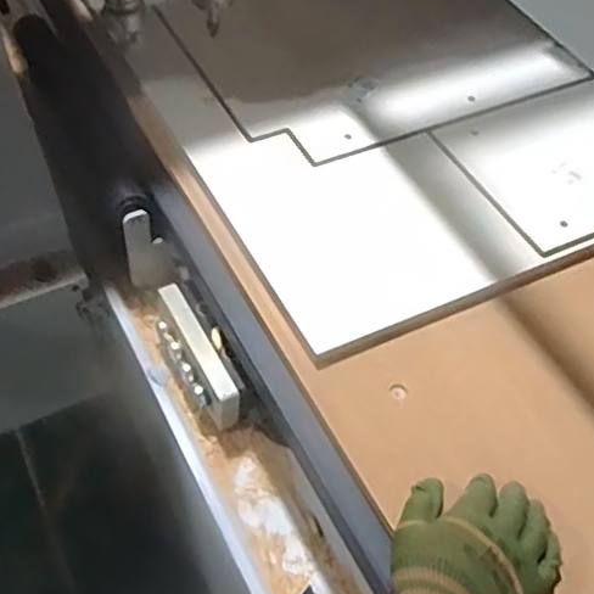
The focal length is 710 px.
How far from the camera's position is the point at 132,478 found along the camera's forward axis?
5.114ft

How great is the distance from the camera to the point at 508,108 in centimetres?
98.1

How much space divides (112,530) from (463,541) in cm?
114.2

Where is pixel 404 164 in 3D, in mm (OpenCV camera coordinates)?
(129, -158, 896)

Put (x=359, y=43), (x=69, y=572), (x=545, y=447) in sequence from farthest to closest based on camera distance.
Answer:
(x=69, y=572)
(x=359, y=43)
(x=545, y=447)

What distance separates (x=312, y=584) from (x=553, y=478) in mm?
262

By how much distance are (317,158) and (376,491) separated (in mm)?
419

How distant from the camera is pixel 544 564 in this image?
0.586 metres

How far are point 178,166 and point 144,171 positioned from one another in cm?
11.5

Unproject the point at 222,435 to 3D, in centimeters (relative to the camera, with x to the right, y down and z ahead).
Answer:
(-8.8, 16.2, 80.9)

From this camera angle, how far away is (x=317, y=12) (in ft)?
3.377

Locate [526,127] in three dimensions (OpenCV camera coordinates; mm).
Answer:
(292, -214, 963)

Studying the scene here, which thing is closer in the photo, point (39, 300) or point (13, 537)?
point (39, 300)

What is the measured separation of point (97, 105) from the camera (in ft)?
3.094

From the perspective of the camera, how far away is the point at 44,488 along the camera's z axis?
1.561 metres

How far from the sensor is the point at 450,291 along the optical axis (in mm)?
780

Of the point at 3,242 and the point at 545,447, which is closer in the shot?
the point at 545,447

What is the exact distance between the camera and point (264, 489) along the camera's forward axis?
777 millimetres

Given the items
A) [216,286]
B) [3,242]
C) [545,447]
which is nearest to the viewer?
[545,447]

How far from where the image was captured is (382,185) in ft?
2.869

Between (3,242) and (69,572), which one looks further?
(69,572)

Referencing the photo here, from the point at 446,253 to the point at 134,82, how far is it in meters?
0.449

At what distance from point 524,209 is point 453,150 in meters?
0.118
